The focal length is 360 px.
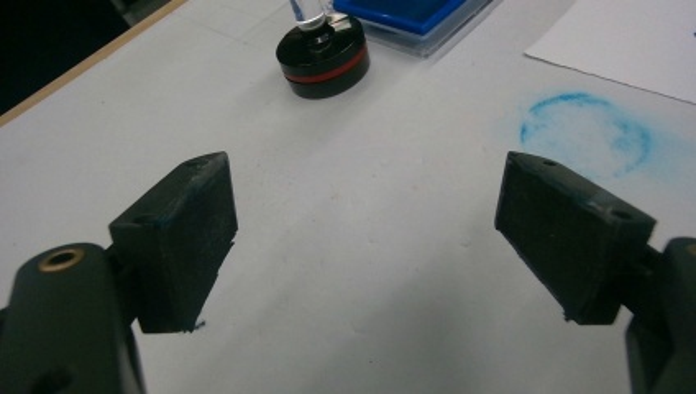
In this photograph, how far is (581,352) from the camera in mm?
106

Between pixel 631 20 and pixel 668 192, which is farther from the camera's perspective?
pixel 631 20

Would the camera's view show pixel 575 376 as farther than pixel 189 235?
Yes

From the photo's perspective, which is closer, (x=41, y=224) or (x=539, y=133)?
(x=539, y=133)

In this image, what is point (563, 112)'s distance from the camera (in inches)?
6.15

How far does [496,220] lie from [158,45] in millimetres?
347

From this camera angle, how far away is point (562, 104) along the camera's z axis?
15.9 centimetres

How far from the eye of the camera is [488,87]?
17.8 cm

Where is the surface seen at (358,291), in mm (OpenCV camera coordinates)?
(4, 36, 137)

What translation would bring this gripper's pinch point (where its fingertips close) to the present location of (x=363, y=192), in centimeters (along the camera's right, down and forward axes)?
(0.2, 0.3, 5.5)

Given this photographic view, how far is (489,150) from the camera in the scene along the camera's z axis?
0.512ft

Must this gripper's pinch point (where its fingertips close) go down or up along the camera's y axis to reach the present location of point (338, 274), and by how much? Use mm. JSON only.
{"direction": "down", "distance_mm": 36}

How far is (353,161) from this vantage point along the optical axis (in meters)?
0.17

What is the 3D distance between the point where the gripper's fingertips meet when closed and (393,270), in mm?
46

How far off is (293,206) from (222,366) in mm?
73

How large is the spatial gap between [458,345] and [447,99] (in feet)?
0.39

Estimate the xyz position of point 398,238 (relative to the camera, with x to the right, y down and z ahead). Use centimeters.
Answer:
(2.0, 1.7, 14.4)

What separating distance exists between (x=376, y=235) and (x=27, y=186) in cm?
26.3

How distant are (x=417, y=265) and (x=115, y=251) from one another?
0.326 feet

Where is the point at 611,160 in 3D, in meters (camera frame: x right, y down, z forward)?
(0.102, -0.015, 0.138)

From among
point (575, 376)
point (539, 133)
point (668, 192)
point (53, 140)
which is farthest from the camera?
point (53, 140)

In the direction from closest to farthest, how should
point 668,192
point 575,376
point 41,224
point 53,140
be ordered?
point 575,376
point 668,192
point 41,224
point 53,140

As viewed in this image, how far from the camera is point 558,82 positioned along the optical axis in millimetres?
167

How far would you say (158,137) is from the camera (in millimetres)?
239

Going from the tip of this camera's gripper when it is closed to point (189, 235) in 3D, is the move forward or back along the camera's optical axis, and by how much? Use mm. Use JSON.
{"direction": "back", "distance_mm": 30}

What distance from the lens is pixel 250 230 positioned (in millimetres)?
169

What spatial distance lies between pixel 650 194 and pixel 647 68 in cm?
6.8
